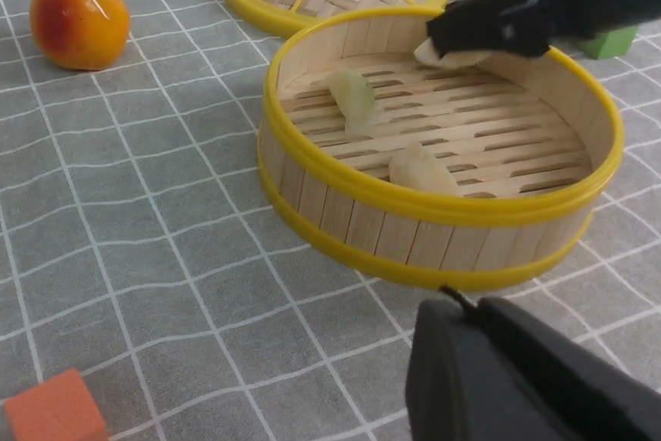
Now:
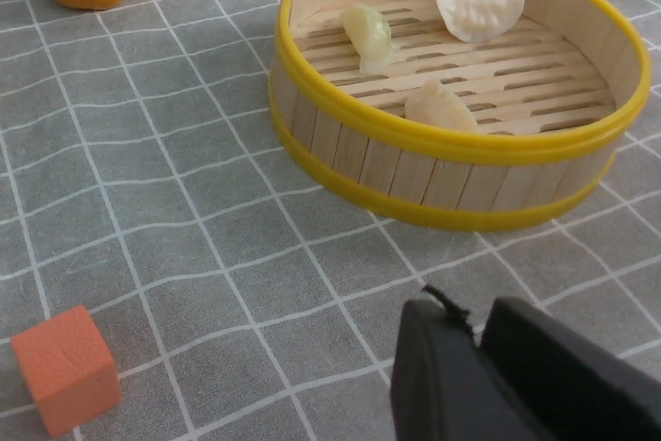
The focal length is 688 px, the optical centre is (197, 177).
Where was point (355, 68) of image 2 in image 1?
[340, 129]
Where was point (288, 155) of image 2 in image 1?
[277, 214]
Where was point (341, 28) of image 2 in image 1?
[327, 90]
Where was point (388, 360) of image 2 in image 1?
[377, 421]
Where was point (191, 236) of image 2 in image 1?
[182, 296]
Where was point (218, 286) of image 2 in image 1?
[209, 347]
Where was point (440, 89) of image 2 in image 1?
[421, 151]
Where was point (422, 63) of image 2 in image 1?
[405, 124]
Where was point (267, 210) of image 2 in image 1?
[256, 270]
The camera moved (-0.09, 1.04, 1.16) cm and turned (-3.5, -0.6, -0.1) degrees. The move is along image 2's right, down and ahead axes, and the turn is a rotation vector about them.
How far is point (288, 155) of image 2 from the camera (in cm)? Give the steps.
Match in image 1: (277, 214)
Lens distortion: small
With the camera's turn undone = (277, 214) rotated by (3.5, 0.6, 0.1) degrees = (284, 172)
Shift in y = 172 - 155 = 17 px
Pixels from centre = 172 - 177 = -5 px
Depth = (focal length * move down - pixels from centre * move ahead) / shift = (688 * 1.04 - (-5) * 1.16) / 17 = (715.52 - (-5.8)) / 17 = 721.32 / 17 = 42.4 cm
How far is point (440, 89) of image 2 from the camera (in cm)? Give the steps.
Match in image 1: (421, 151)
Lens distortion: small
With the camera's turn undone = (421, 151) rotated by (3.5, 0.6, 0.1) degrees = (430, 109)
Shift in y = 109 - 89 = 20 px
Pixels from centre = 109 - 177 = -68 px
Depth = (focal length * move down - pixels from centre * move ahead) / shift = (688 * 1.04 - (-68) * 1.16) / 20 = (715.52 - (-78.88)) / 20 = 794.4 / 20 = 39.7 cm
